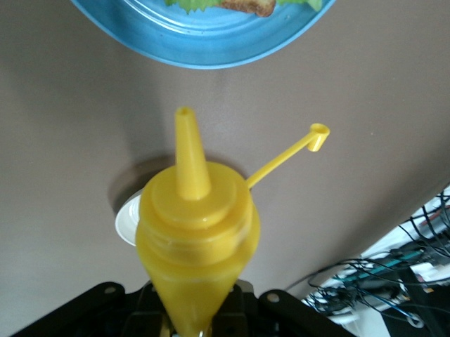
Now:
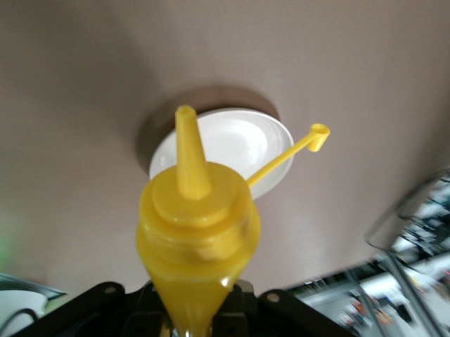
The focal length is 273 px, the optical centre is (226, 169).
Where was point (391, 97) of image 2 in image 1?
[334, 196]
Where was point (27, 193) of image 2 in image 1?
out of view
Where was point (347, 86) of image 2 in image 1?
[306, 180]
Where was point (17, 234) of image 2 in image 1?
out of view
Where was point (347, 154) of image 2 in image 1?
[288, 227]
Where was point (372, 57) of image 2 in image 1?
[331, 166]
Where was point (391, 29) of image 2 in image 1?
[350, 153]
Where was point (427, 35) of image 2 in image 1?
[370, 164]
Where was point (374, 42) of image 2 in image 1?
[336, 157]
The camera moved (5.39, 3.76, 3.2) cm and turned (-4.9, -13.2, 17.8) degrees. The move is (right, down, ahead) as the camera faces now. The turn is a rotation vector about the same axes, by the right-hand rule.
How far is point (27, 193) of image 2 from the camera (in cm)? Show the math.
Match in image 1: out of view, so can't triangulate
Estimated depth ~ 35.5 cm
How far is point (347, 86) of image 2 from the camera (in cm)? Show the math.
Match in image 1: (306, 180)
Lens distortion: small
With the camera's turn undone = (306, 180) rotated by (4.9, 13.2, -17.8) degrees = (376, 119)
Disparity in y = 119 - 86 = 33 px
Pixels from centre = 119 - 169 = -50 px
Depth = (focal length * move down - pixels from centre * move ahead) / disparity = (273 * 3.76 - (-50) * 3.2) / 33 = (1026.48 - (-160)) / 33 = 1186.48 / 33 = 36.0 cm
